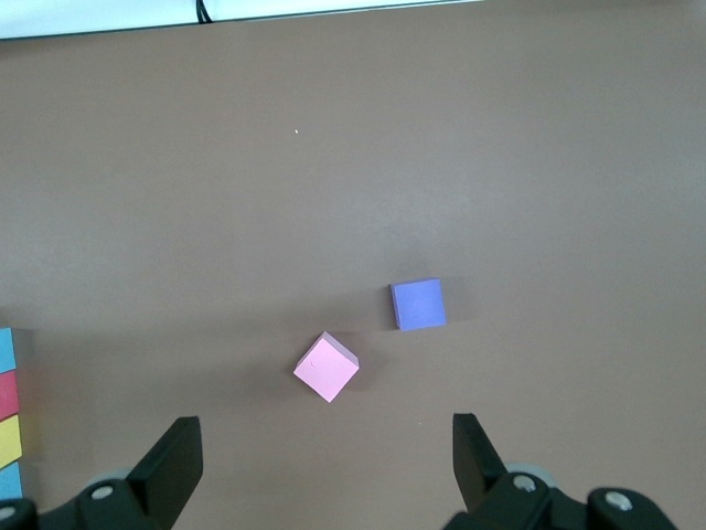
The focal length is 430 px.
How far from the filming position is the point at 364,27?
1.965 feet

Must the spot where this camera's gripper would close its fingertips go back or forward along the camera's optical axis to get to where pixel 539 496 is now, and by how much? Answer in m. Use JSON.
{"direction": "back", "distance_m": 0.065}

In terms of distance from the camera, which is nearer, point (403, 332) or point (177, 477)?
point (177, 477)

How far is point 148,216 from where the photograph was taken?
601 millimetres

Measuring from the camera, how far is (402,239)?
1.989 ft

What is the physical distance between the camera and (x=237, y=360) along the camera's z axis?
60.7 cm

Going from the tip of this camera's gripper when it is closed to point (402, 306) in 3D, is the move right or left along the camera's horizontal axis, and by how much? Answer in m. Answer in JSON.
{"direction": "right", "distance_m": 0.070}

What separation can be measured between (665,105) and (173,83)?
0.701 meters

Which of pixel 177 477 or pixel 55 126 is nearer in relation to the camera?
pixel 177 477

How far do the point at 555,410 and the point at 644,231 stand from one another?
0.945 ft

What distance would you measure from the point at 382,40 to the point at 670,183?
0.461 m

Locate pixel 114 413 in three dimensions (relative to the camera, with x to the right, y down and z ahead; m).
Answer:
(-0.346, 0.210, 0.606)

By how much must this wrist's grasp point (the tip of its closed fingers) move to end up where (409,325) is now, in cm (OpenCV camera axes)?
(8.0, 1.5, 38.4)

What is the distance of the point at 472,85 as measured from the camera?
0.602 metres

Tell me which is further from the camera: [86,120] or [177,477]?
[86,120]

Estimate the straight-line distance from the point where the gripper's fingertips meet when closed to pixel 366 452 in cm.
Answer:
49.4

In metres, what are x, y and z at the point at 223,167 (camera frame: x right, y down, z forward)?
(-0.187, -0.140, 0.601)

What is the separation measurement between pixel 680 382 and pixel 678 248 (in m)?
0.194

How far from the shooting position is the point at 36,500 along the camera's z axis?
60.8 centimetres

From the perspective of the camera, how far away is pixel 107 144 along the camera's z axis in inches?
23.56

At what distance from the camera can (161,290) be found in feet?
1.980

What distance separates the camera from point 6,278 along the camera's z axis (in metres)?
0.600

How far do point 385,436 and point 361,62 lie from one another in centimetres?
53.4

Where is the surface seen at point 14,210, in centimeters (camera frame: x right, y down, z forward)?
(-48.2, -8.0, 59.8)

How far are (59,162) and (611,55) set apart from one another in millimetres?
800
